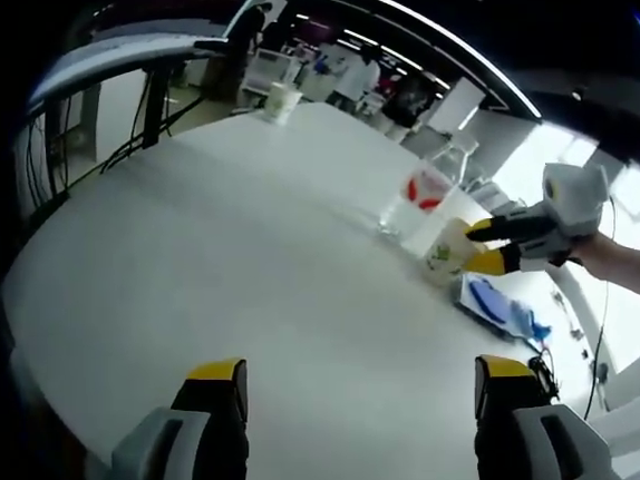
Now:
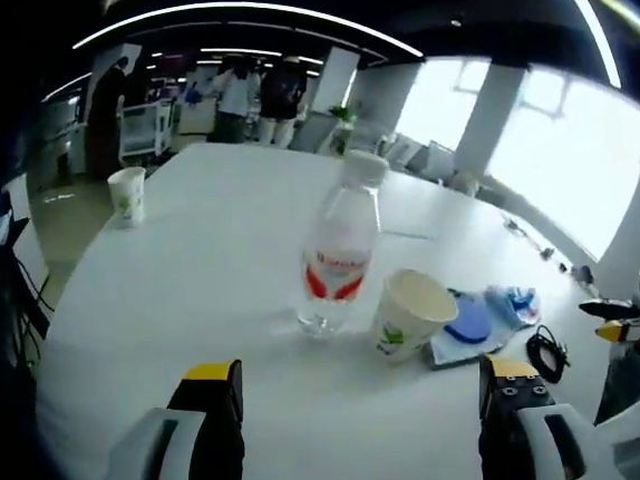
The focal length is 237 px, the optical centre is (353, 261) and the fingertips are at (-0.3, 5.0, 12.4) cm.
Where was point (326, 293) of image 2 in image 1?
[415, 197]
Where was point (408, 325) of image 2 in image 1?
[457, 244]
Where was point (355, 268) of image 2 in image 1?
[440, 190]
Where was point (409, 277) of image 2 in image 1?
[466, 228]
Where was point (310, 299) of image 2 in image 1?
[403, 199]
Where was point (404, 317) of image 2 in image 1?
[455, 238]
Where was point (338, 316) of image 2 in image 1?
[407, 231]
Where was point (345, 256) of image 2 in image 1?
[438, 180]
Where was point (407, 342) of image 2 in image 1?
[450, 261]
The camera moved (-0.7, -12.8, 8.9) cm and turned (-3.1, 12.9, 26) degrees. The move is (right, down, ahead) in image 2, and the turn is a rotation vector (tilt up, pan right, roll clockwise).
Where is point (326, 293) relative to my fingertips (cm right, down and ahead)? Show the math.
Same point in image 1: (415, 197)
Lens distortion: small
Without the rotation = (415, 197) rotated by (3.1, -12.9, -26) degrees = (326, 176)
Parallax in y = 176 - 293 = -117 px
Pixels from centre = 176 - 261 = -85 px
Depth = (focal length * move down - pixels from centre * move ahead) / parallax = (237 * (-12.8) - (-85) * 8.9) / (-117) = (-3033.6 - (-756.5)) / (-117) = -2277.1 / (-117) = 19.5 cm
Right of the camera = (x - centre x) * depth / focal length = (326 - 353) * 19.5 / 237 = -2.2 cm
Down from the camera = (y - centre y) * depth / focal length = (293 - 261) * 19.5 / 237 = 2.6 cm
From the fingertips = (right, down, depth) - fingertips = (-2.2, 2.6, 19.5) - (-0.3, 5.0, 12.4) = (-1.9, -2.4, 7.1) cm
Between the fingers? no
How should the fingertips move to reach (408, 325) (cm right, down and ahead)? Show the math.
Same point in image 1: (457, 244)
Lens distortion: too large to triangulate
Estimated depth ~ 19.1 cm
Right of the camera ~ 4.7 cm
Down from the camera ~ 5.4 cm
From the fingertips = (right, down, depth) - fingertips = (4.7, 5.4, 19.1) - (-0.3, 5.0, 12.4) = (5.0, 0.4, 6.7) cm
Between the fingers? no
